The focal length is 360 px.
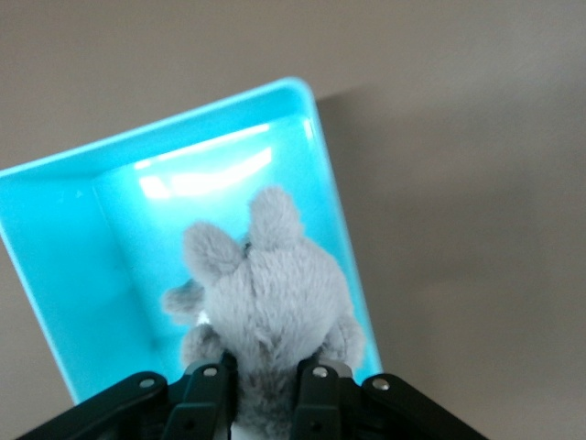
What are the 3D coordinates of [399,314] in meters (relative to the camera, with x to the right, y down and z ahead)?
(0.101, 0.088, 0.343)

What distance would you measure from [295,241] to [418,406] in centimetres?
7.2

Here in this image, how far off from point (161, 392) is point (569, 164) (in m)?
0.349

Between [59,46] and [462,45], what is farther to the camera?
[59,46]

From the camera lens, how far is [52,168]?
27.0 cm

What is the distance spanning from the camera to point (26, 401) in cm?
41.1

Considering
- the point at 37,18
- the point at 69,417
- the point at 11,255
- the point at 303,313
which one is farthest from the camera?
the point at 37,18

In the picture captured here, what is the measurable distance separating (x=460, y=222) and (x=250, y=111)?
8.15 inches

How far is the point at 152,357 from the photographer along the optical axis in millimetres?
373

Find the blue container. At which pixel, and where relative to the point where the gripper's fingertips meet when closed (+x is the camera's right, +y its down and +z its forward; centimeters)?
(83,276), offset (-17.9, -1.5, 15.0)

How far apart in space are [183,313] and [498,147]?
0.296 meters

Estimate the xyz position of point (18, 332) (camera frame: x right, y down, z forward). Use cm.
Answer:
(-30.9, 12.1, 39.2)

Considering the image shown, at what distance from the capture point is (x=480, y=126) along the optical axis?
0.985 ft

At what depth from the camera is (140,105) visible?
1.066 feet

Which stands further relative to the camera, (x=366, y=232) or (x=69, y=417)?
(x=366, y=232)

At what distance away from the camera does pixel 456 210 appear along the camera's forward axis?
317 mm

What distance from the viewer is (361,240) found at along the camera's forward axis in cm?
33.1

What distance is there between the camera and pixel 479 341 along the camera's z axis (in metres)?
0.341
